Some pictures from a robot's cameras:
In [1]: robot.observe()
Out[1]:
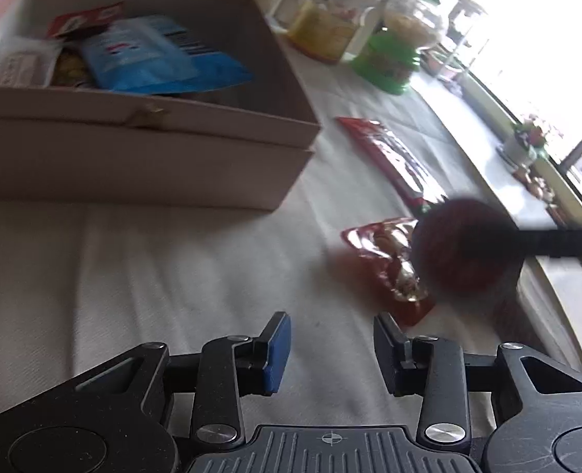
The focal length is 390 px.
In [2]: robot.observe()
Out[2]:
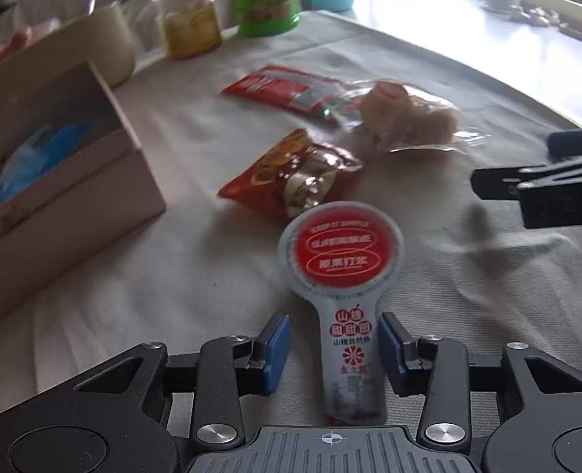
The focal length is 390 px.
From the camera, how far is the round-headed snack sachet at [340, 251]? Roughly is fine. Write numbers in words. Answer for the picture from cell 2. Six inches
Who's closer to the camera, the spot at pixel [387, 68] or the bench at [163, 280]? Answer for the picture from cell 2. The bench at [163, 280]
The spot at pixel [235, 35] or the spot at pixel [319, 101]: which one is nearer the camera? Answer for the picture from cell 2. The spot at pixel [319, 101]
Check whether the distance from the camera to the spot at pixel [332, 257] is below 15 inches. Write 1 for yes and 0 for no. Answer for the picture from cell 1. 1
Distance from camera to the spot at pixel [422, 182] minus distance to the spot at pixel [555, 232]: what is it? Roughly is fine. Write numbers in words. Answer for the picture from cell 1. Nine inches
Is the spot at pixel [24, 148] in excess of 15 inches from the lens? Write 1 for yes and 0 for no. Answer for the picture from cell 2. 0
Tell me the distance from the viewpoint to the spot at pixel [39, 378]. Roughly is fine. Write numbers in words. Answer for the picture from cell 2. Seven inches
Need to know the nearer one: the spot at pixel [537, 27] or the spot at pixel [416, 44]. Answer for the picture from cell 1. The spot at pixel [416, 44]
